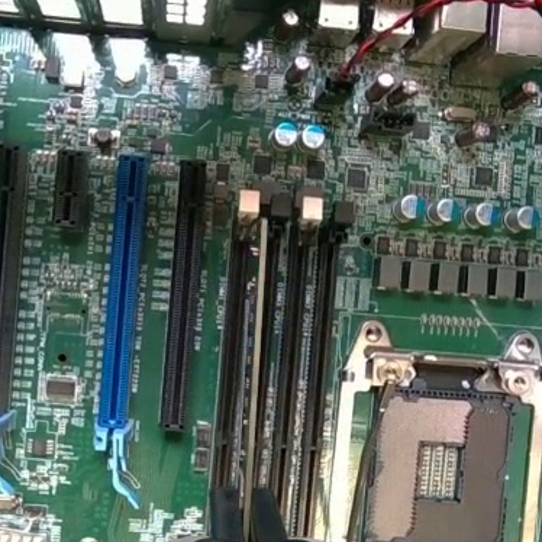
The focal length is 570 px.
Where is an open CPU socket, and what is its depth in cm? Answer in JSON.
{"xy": [445, 455], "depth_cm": 20.3}
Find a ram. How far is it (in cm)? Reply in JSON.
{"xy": [251, 368], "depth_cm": 19.6}
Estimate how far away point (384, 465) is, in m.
0.201
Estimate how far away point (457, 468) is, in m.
0.203
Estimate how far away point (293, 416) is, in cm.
19.9
